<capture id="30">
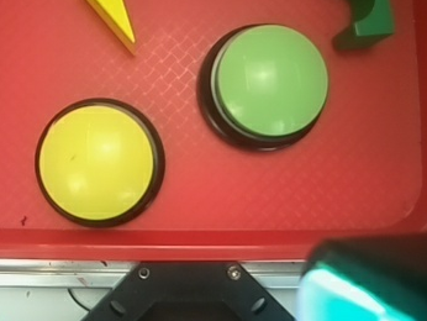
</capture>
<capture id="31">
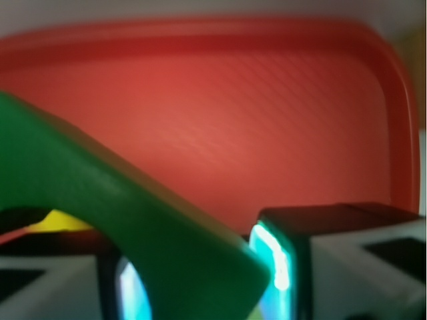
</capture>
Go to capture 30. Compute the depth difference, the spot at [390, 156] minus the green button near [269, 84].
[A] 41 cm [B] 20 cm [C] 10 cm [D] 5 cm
D
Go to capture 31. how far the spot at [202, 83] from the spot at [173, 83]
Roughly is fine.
2 cm
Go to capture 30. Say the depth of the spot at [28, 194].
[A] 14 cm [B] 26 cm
B
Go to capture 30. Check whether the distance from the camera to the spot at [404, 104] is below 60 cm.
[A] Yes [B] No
A
